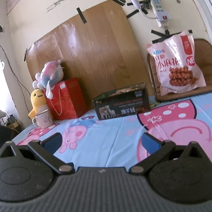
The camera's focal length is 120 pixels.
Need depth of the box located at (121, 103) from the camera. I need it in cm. About 40.9 cm
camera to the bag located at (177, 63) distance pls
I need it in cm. About 39.7 cm
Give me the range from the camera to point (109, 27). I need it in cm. About 49.5 cm
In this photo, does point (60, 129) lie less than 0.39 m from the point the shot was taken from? No
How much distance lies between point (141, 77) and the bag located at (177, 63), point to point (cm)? About 19.4 cm
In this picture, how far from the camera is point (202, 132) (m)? About 0.190 m
